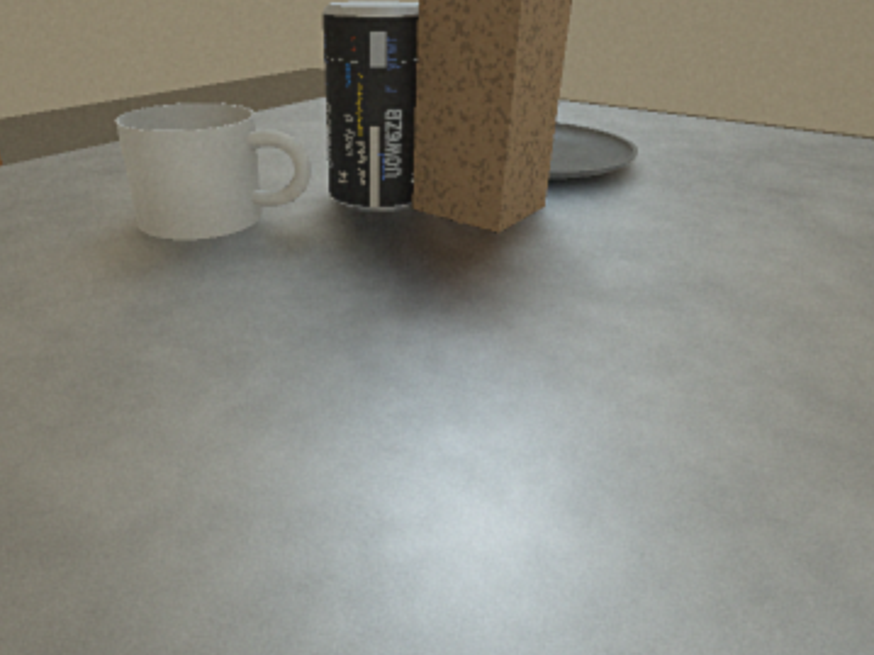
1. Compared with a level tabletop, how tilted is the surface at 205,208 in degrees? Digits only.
89
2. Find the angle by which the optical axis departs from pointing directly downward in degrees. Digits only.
60
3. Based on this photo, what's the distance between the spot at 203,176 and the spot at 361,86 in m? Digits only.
0.106
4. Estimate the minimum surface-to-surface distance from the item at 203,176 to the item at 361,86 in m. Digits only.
0.030
